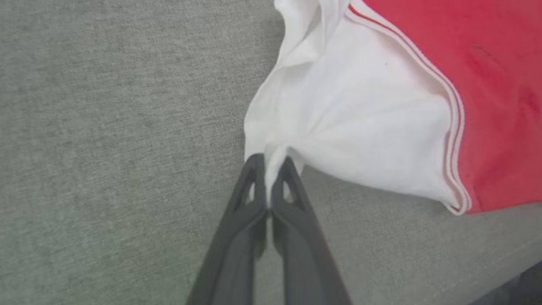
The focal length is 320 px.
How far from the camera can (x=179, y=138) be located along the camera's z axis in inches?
5.54

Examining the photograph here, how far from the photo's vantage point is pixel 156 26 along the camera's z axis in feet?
0.496

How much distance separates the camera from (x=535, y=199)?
0.170 metres

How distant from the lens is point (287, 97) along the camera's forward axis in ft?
0.458

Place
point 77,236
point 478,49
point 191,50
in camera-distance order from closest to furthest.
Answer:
point 77,236 < point 191,50 < point 478,49

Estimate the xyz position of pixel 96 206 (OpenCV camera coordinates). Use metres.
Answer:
(-0.070, 0.022, 0.128)

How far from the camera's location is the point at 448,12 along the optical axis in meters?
0.195

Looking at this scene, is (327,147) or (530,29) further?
(530,29)

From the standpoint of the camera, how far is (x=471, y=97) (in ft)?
0.590

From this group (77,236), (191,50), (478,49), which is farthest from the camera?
(478,49)

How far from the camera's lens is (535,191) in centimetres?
17.1

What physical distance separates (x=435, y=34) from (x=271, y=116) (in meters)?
0.128

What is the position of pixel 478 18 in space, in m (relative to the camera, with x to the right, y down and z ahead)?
(0.140, -0.090, 0.199)

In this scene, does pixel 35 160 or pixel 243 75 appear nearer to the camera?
pixel 35 160

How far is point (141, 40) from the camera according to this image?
5.83 inches

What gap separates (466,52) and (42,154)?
23.2cm

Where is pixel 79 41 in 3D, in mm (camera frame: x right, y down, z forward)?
(-87, -51, 142)

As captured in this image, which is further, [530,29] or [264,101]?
[530,29]

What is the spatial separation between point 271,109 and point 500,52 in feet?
0.552

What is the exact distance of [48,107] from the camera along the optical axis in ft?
0.436

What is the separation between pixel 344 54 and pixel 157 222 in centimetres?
11.8

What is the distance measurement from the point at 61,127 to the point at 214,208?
0.072 meters

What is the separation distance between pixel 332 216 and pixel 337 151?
3.6cm
